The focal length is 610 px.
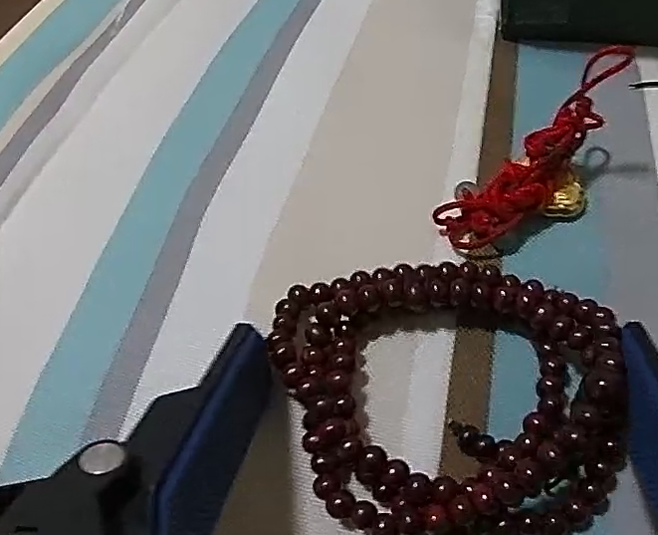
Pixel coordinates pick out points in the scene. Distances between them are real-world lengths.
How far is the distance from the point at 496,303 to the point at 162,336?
7.4 centimetres

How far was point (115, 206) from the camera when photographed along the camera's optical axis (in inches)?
6.43

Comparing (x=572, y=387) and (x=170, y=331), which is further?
(x=170, y=331)

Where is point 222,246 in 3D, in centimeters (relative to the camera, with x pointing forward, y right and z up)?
(15.1, -2.6, 0.5)

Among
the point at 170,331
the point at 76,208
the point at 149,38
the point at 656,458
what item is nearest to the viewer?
the point at 656,458

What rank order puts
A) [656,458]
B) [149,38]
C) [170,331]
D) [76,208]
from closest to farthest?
[656,458] → [170,331] → [76,208] → [149,38]

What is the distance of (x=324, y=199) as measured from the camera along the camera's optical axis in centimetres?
15.6

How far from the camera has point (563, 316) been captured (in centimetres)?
11.9

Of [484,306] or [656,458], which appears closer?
[656,458]

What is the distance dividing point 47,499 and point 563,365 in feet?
0.32

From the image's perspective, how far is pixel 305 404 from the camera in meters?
0.12

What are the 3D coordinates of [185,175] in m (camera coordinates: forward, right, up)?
(0.167, -0.040, 0.024)

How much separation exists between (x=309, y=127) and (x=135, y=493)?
12.0 cm

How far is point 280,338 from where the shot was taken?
12.8 centimetres

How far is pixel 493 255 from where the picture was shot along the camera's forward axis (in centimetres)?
13.9

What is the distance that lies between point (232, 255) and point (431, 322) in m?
0.05

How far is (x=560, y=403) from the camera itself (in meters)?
0.11

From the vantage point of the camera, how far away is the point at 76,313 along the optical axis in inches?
5.66

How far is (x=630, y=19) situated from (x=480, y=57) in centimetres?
5.3

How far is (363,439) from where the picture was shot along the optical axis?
11.7 centimetres

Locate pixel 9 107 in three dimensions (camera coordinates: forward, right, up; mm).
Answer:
(201, -121, 54)

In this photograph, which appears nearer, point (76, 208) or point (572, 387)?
point (572, 387)
